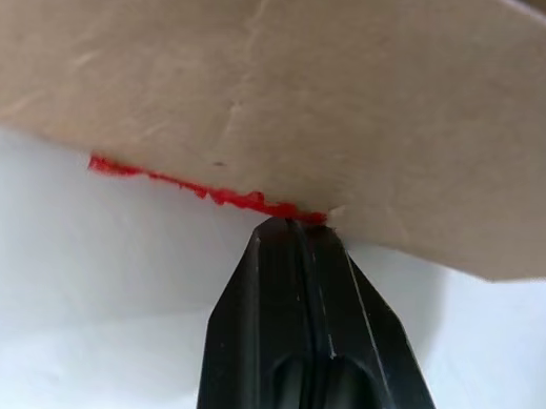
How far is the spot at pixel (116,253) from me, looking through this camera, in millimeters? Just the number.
92
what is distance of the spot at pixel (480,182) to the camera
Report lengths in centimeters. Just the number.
6.3
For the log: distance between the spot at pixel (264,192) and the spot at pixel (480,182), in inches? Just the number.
1.4
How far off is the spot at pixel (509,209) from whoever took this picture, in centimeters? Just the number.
6.7
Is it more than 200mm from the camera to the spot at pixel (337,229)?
No
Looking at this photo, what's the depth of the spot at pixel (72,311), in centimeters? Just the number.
8.9
